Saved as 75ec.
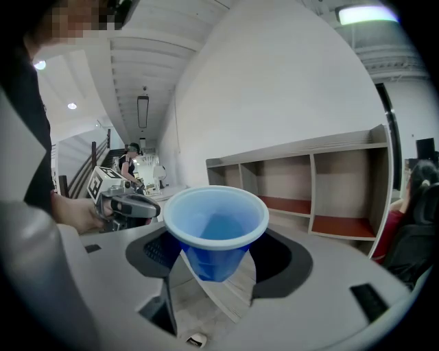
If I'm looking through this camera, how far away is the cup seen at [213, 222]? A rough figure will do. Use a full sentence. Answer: The range from the camera to the cup seen at [213, 222] is 10 centimeters.
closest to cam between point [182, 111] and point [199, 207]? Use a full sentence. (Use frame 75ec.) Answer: For point [182, 111] versus point [199, 207], closer to the camera is point [199, 207].
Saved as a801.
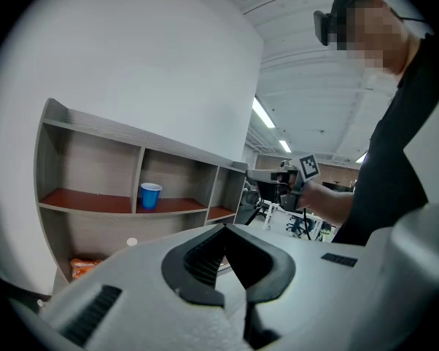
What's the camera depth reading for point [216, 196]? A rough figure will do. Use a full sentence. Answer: From where the picture was taken, point [216, 196] is about 72 centimeters away.
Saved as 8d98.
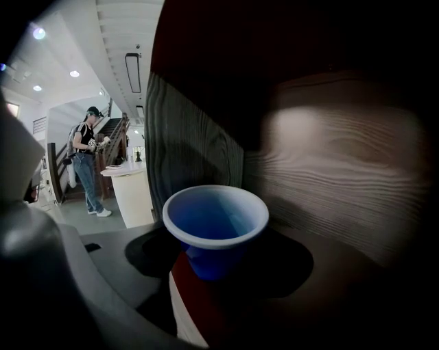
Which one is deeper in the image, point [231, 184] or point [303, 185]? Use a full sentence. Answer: Of the two, point [303, 185] and point [231, 184], the farther is point [231, 184].
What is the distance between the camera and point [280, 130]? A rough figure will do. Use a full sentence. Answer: The range from the camera to point [280, 130] is 11 centimeters.
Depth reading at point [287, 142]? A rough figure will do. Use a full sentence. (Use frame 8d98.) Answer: The camera is separated from point [287, 142] by 10 centimeters.
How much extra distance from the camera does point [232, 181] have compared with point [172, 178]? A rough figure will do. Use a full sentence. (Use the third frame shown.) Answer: Behind point [172, 178], at a greater camera distance, sits point [232, 181], by 5 centimeters.
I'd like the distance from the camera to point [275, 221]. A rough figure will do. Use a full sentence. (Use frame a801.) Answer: Point [275, 221] lies at roughly 333 centimeters from the camera.
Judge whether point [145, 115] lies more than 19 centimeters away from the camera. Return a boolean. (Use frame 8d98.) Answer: False
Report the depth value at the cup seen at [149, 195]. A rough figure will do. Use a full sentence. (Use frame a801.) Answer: The cup seen at [149, 195] lies at roughly 33 centimeters from the camera.
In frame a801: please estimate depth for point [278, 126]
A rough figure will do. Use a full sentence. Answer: Along the camera's viewing axis, point [278, 126] is 279 centimeters out.
